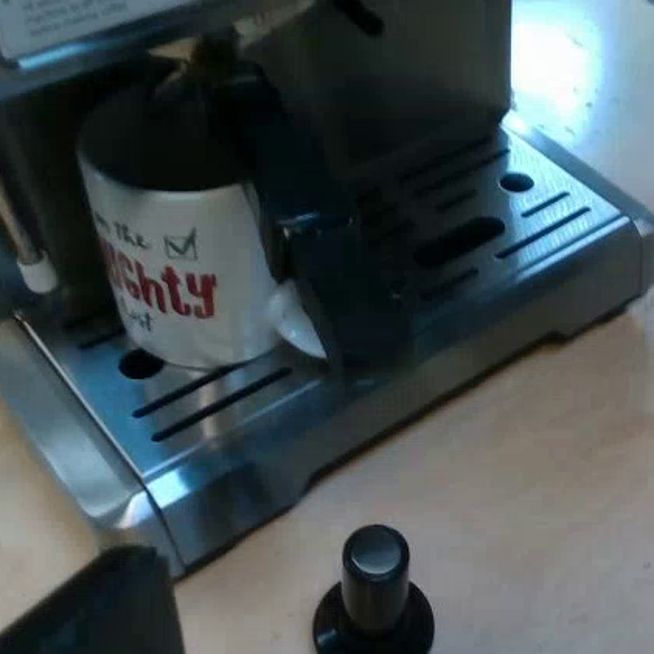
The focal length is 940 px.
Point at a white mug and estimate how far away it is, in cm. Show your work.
Position in the image: (201, 302)
Edge pixels: (116, 97), (235, 362)
Size in pixels = sqrt((235 - 116)^2 + (362 - 97)^2) = 290 px
Actual size ≈ 11.3 cm
Depth = focal length * actual size / size in pixels = 940 * 11.3 / 290 = 36.6 cm
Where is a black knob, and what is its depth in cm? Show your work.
Position in the image: (373, 620)
Edge pixels: (319, 605), (429, 605)
Size in pixels = 429 - 319 = 110 px
Actual size ≈ 4.6 cm
Depth = focal length * actual size / size in pixels = 940 * 4.6 / 110 = 39.3 cm
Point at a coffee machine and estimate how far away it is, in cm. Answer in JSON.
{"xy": [497, 244], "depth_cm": 47.0}
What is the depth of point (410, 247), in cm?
46.5
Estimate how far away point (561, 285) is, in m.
0.465
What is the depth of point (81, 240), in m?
0.407
